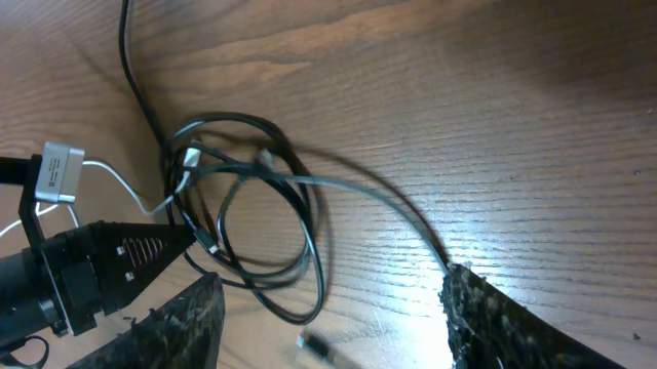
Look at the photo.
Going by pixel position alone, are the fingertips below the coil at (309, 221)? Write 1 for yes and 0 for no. 1
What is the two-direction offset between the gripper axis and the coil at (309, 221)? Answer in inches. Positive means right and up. -0.5, -2.1
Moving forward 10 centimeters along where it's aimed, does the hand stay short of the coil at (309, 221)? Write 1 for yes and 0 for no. 1
